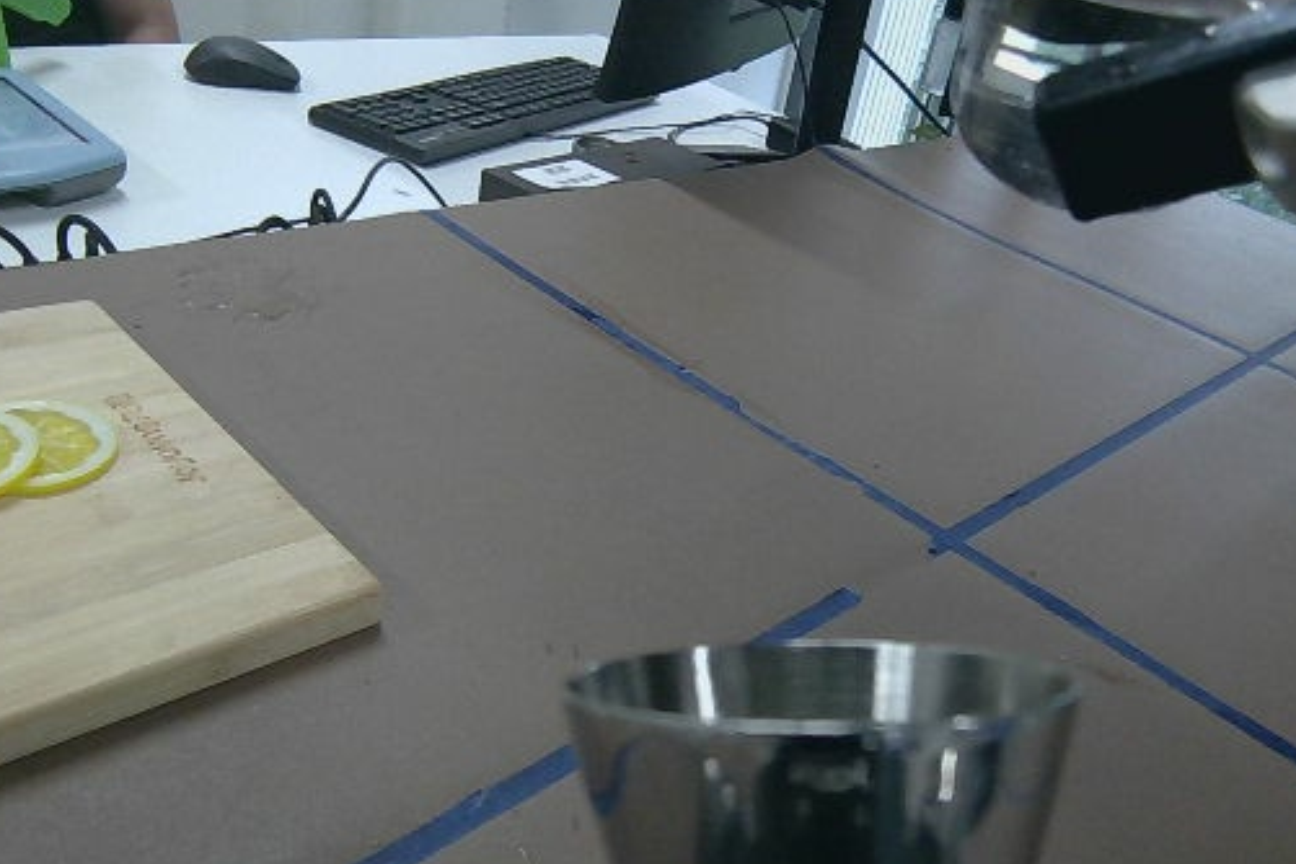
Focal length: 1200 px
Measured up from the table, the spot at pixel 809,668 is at 19 centimeters.
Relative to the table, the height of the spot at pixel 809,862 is 21 centimeters.
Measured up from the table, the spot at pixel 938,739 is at 22 centimeters.
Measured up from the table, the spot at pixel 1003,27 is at 26 centimeters.
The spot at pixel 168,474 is 2 centimeters above the table.
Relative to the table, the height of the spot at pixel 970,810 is 21 centimeters.
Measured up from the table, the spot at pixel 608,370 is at 0 centimeters.
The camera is 28 centimeters above the table.
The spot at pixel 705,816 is 21 centimeters above the table.
